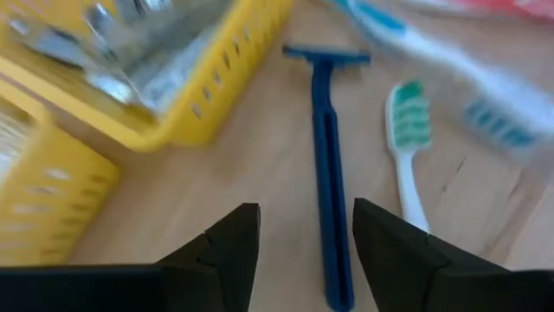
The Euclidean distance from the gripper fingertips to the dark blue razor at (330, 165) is 2.9 cm.
